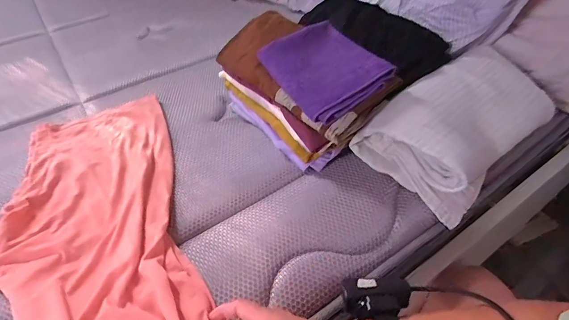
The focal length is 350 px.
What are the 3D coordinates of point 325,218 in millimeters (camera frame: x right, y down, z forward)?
(56, 80, 483)

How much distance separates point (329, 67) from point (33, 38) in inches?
34.37

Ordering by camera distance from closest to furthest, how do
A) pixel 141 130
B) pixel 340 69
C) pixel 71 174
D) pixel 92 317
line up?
pixel 92 317 < pixel 340 69 < pixel 71 174 < pixel 141 130

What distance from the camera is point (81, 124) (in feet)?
2.106

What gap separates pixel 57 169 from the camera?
21.69 inches

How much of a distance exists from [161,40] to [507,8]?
29.10 inches

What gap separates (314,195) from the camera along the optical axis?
514 millimetres

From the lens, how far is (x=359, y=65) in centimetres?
47.8

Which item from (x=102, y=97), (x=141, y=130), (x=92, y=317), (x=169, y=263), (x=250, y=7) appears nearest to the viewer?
(x=92, y=317)

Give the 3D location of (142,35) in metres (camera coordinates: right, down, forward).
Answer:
(-0.368, -0.323, 0.917)

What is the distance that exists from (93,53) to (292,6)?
0.510 meters

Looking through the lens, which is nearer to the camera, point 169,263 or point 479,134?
point 169,263

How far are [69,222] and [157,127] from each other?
211 millimetres

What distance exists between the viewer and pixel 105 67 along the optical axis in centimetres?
81.1

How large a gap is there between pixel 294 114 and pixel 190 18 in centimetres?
61.4

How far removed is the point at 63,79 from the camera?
2.548 feet

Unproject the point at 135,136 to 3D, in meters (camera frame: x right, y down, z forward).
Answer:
(-0.254, -0.041, 0.604)

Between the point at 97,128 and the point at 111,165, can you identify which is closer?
the point at 111,165

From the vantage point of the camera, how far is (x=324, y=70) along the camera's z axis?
490 millimetres

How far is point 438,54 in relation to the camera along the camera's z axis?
0.573 meters

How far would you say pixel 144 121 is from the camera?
634mm

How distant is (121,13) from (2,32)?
12.53 inches

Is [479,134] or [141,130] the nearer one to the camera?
[479,134]
